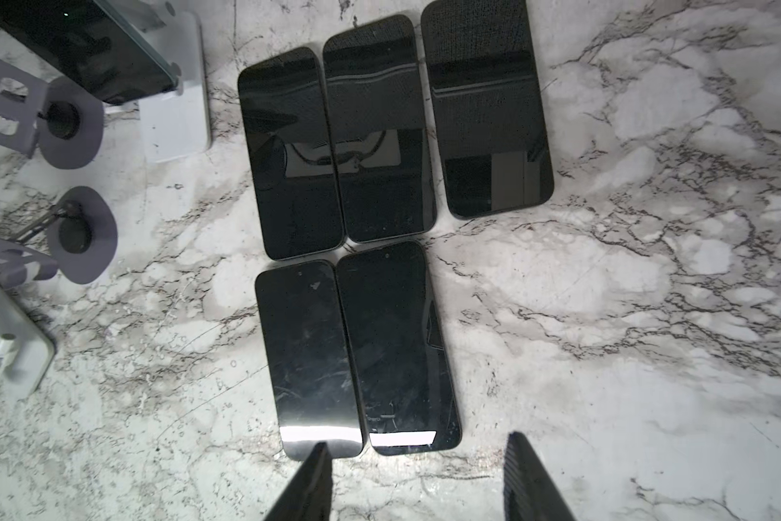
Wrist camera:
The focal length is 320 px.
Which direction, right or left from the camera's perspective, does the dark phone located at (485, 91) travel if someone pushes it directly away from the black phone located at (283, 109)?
right
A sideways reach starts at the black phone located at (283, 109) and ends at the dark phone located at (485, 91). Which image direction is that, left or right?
right
